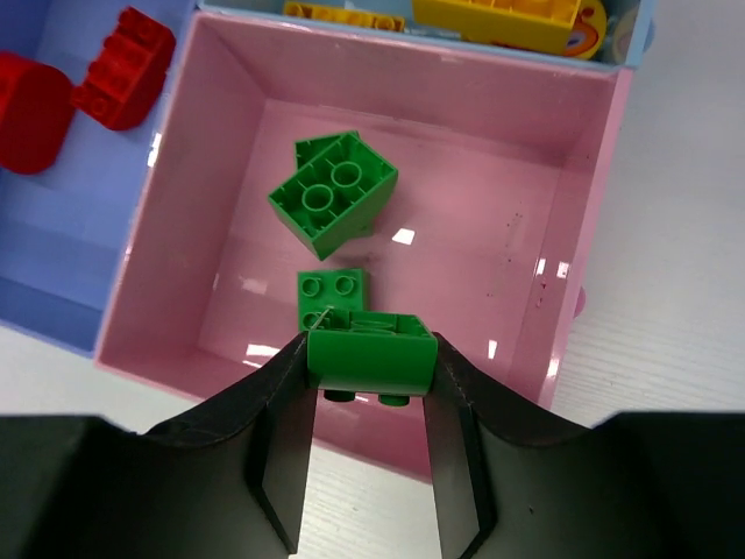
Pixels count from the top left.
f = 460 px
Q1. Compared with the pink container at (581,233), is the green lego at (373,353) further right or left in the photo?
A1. left

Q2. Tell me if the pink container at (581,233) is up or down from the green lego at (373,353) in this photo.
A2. up

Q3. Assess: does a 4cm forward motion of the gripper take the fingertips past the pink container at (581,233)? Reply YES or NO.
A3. YES

